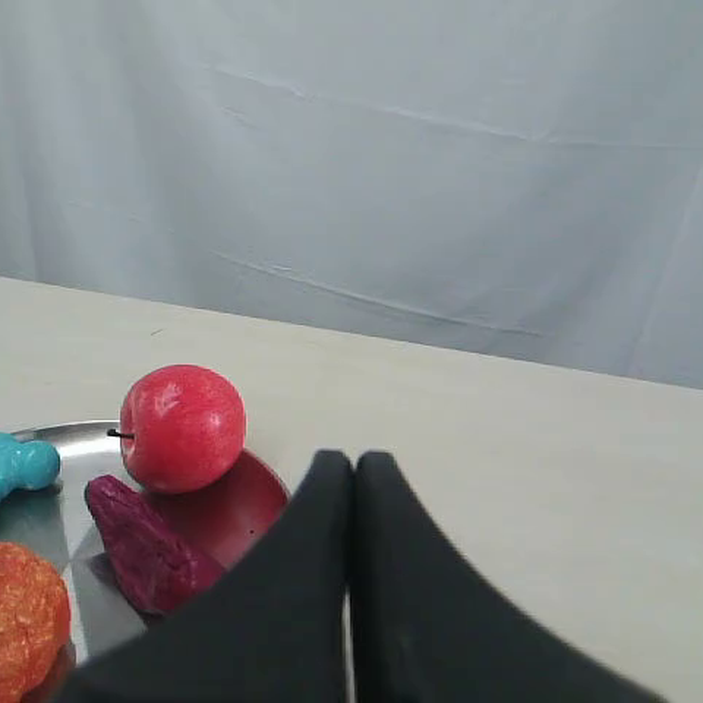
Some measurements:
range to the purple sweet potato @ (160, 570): 37.1 centimetres.
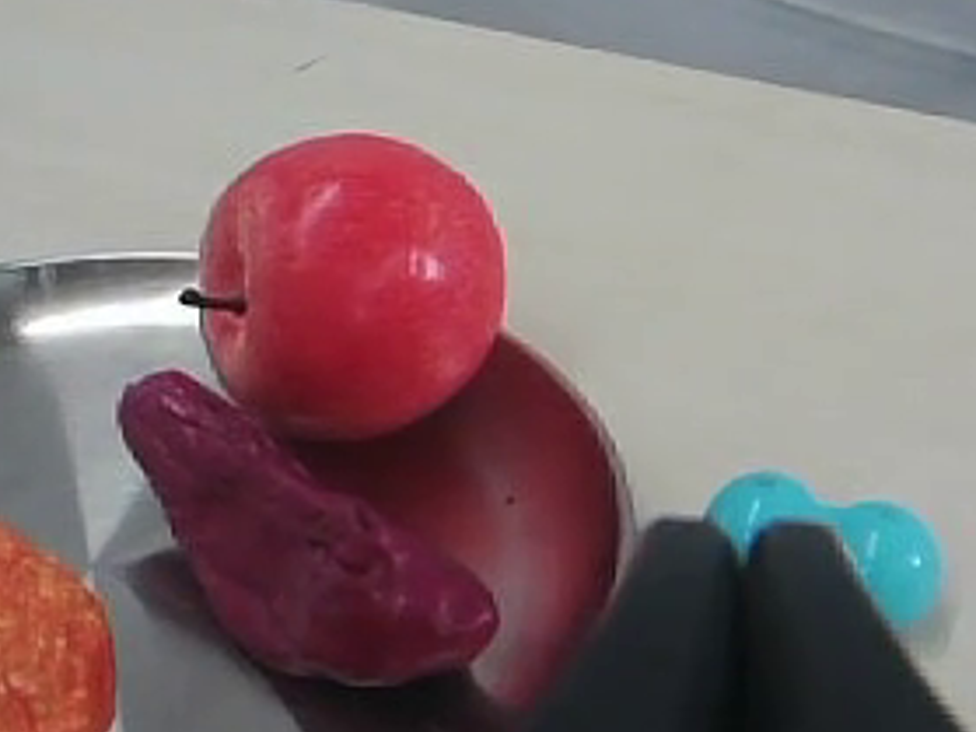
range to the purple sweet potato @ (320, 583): 37.9 centimetres.
